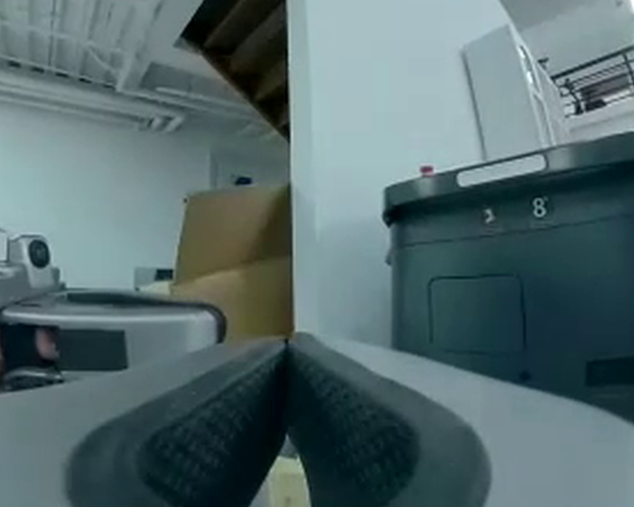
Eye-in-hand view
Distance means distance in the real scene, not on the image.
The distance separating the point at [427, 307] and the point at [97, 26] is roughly 2.8 m.
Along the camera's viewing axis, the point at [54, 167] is 2.6 m out.
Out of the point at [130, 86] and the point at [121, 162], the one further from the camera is the point at [121, 162].
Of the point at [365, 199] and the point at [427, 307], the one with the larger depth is the point at [365, 199].
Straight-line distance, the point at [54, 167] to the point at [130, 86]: 1.1 m.
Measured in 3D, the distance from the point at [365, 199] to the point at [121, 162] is 3.0 m.
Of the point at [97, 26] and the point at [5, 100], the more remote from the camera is the point at [5, 100].
